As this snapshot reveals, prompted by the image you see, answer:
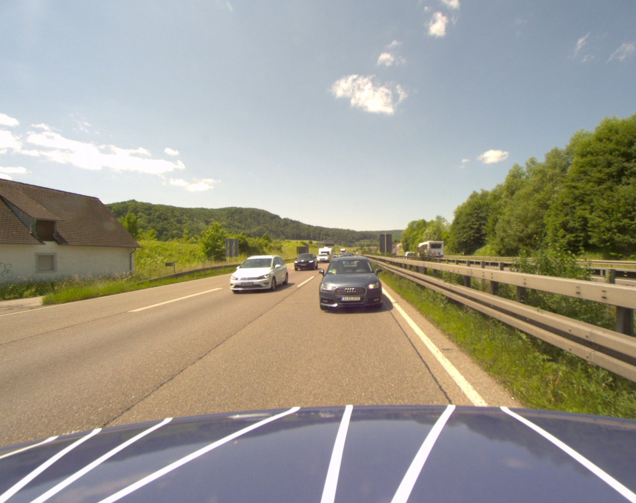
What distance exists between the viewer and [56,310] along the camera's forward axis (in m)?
12.3

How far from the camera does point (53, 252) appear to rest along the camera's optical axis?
2105 centimetres

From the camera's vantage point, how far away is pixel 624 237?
23069 millimetres

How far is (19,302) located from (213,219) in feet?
82.3

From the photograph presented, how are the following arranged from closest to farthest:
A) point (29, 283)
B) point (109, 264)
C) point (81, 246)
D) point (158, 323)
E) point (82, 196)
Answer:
point (158, 323) < point (29, 283) < point (81, 246) < point (109, 264) < point (82, 196)

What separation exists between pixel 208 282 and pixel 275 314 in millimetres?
13737

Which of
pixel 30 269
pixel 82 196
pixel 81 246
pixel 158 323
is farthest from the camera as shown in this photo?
pixel 82 196

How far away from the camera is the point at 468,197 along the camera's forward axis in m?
71.9

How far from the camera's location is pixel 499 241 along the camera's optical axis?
4155 centimetres

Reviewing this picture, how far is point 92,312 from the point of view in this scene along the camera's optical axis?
35.8 feet

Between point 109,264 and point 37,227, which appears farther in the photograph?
point 109,264

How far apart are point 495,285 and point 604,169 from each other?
33.2 m

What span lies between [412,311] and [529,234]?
39.9 meters

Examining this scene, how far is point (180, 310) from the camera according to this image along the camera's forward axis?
33.9 feet

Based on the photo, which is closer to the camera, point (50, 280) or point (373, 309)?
point (373, 309)

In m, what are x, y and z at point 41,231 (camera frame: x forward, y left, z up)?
(20.39, 16.61, 1.20)

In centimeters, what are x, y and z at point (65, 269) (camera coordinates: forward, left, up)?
(2172, 1629, -117)

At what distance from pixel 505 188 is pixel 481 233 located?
9.72 meters

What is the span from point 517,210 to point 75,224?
46939 mm

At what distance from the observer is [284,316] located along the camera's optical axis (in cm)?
819

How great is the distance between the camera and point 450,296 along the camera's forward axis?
20.6 feet

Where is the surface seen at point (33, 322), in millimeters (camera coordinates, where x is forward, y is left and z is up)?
(9863, 8256, -2093)

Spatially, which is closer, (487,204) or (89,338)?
(89,338)
